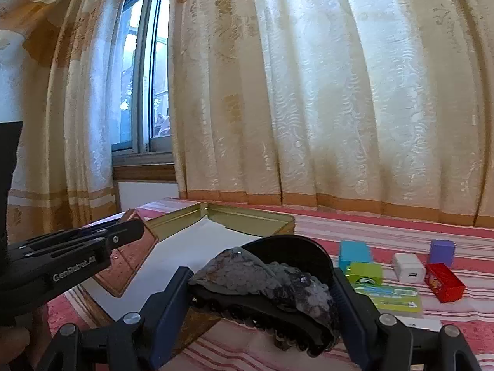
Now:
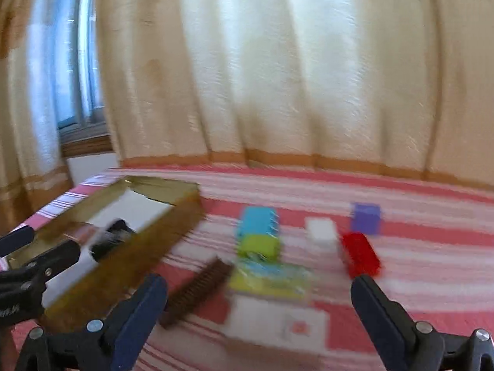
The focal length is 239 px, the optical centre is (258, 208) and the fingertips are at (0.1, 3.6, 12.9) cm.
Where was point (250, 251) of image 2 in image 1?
[360, 275]
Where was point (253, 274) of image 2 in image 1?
[369, 294]
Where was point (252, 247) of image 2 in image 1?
[361, 273]
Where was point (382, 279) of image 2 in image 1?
[464, 301]
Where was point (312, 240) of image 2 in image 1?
[401, 271]
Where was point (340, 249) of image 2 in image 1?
[427, 277]
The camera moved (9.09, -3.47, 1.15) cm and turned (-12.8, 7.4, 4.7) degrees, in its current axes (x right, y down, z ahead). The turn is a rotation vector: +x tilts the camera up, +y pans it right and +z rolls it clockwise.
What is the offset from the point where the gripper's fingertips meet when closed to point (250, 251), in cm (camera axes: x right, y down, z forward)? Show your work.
Match in image 1: (360, 275)
Lens distortion: too large to triangulate
Estimated depth ≈ 24.6 cm
Right of the camera = (x - centre x) * depth / focal length = (250 - 258) * 24.6 / 239 = -0.8 cm
Down from the camera = (y - centre y) * depth / focal length = (251 - 208) * 24.6 / 239 = 4.4 cm
Offset = (right, down, depth) - fingertips = (-0.8, 4.4, 24.6) - (0.1, 3.6, 12.9) = (-0.9, 0.8, 11.7) cm
Would the fingertips close on that exact spot? no
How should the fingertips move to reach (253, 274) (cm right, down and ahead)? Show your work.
Match in image 1: (369, 294)
Lens distortion: too large to triangulate
Estimated depth ≈ 22.0 cm
Right of the camera = (x - centre x) * depth / focal length = (253 - 258) * 22.0 / 239 = -0.5 cm
Down from the camera = (y - centre y) * depth / focal length = (274 - 208) * 22.0 / 239 = 6.1 cm
Offset = (right, down, depth) - fingertips = (-0.5, 6.1, 22.0) - (0.1, 3.6, 12.9) = (-0.6, 2.5, 9.1) cm
Would the fingertips close on that exact spot? no
